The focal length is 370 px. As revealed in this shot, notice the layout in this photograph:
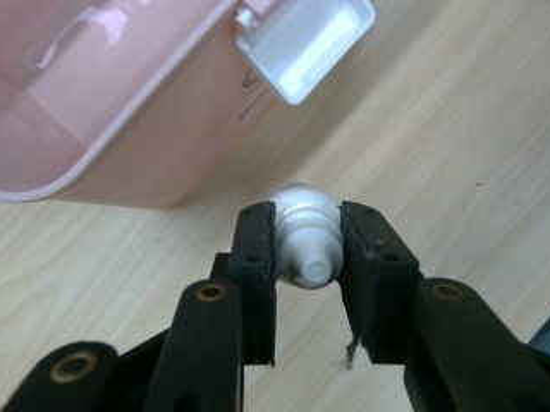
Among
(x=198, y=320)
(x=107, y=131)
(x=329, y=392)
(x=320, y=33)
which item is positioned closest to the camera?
(x=198, y=320)

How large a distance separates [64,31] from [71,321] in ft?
0.609

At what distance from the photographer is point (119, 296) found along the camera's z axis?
23.1 centimetres

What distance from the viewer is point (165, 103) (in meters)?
0.117

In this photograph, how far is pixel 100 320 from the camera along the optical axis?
231 mm

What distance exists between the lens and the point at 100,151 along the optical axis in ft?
0.352

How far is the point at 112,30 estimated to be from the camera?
239 mm

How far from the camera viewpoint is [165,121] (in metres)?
0.127

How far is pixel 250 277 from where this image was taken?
0.071m

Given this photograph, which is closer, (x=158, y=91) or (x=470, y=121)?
(x=158, y=91)

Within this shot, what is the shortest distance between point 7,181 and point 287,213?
0.091m

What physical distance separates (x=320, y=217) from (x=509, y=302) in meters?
0.192

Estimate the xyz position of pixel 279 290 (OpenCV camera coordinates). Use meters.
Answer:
(0.003, 0.052, 0.229)

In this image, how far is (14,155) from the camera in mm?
143

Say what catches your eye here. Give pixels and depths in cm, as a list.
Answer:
- bottle (305, 225): 9.2 cm

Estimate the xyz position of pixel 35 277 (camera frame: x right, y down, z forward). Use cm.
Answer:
(-15.1, 4.5, 23.3)

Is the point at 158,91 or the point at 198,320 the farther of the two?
the point at 158,91

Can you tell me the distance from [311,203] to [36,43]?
0.785 feet
